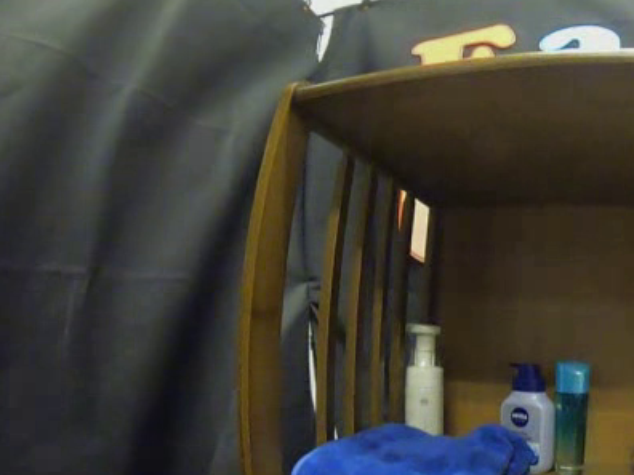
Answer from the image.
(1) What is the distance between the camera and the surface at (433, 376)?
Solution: The surface at (433, 376) sits 48.7 centimetres from the camera.
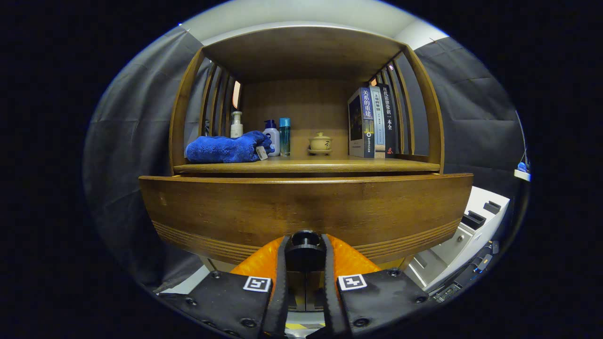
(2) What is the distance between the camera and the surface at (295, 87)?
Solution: The surface at (295, 87) sits 51.7 centimetres from the camera.
